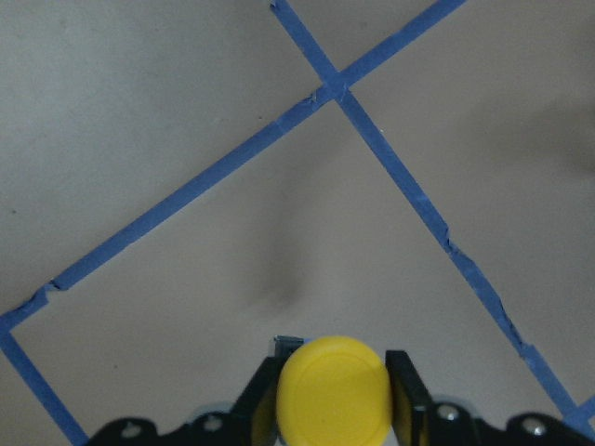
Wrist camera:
distance from camera to the spot at <424, 71> = 24.6 centimetres
distance from camera to the spot at <91, 14> = 24.5 centimetres
the yellow button depth value = 14.1 centimetres
